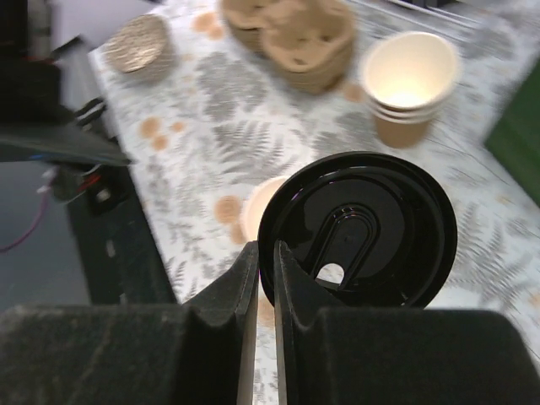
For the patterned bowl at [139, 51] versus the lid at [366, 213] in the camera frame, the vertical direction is up.
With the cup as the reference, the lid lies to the right in the picture.
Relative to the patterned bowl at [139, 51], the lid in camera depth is closer.
